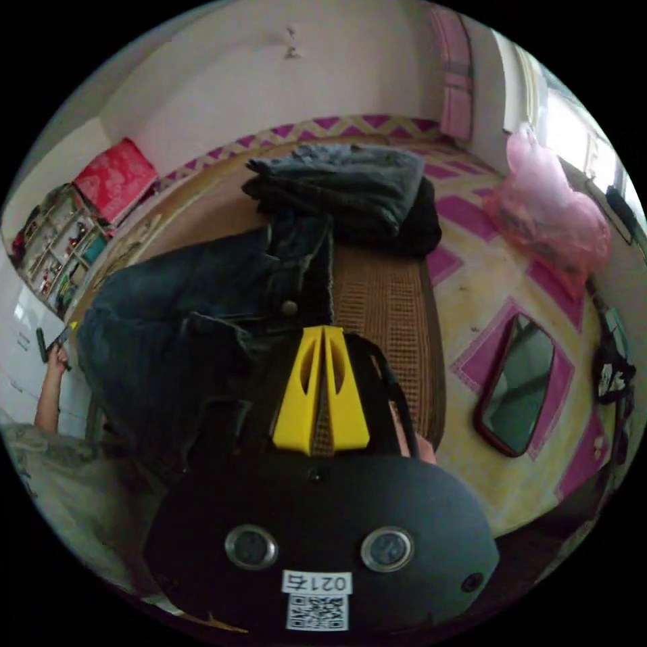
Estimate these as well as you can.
From the camera, how far is the metal button @ <290, 307>? Approx. 307 mm
The surface at <385, 201> is how far from the camera? Approx. 298 mm
Could you check which is nearer to the camera, the surface at <449, 248> or the surface at <452, 442>? The surface at <452, 442>
How far would I have to move to get from the metal button @ <290, 307> to the surface at <475, 345> in a straight line? Approx. 312 mm
Is the surface at <483, 420> farther from the camera than the surface at <326, 203>? No
what is distance of the surface at <475, 345> to the camera Approx. 253 mm
please estimate depth for the surface at <484, 408> Approx. 196 mm
What's the length of the vector from the surface at <484, 408> to the surface at <326, 203>? Approx. 458 mm
